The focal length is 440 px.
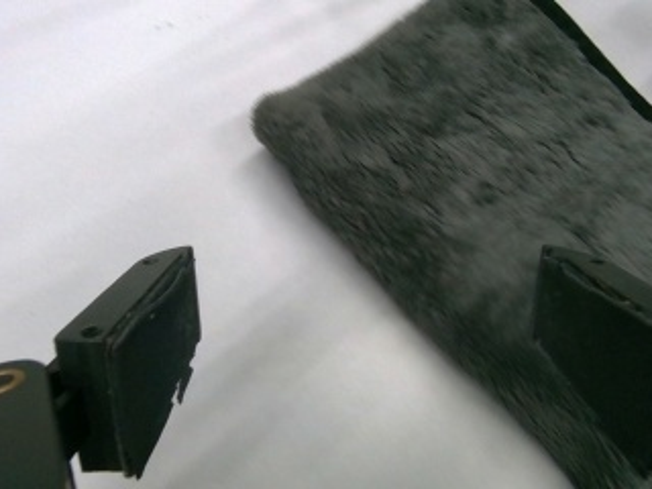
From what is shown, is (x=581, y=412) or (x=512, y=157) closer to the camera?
(x=581, y=412)

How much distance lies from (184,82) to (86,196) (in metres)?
0.067

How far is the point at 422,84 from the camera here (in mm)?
179

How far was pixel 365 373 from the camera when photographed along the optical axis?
0.147 meters

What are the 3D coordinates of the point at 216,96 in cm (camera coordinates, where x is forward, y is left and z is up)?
(19.0, 4.7, 6.4)

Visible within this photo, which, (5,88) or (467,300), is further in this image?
(5,88)

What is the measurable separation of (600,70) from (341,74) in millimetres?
116

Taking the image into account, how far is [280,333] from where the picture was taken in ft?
0.490

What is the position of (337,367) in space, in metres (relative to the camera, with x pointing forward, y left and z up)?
(0.147, -0.004, -0.041)

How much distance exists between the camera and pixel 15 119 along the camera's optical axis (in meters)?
0.171

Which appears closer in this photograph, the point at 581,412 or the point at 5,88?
the point at 581,412

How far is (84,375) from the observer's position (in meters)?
0.064

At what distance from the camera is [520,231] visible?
15.6cm

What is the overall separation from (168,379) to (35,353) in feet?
0.263

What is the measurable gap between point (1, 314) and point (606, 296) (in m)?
0.165

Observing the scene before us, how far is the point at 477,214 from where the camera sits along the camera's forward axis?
0.513ft

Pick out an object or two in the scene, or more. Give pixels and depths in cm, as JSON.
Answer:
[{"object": "towel", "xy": [520, 153], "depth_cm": 17.1}]

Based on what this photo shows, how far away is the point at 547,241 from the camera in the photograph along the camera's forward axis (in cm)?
15.5
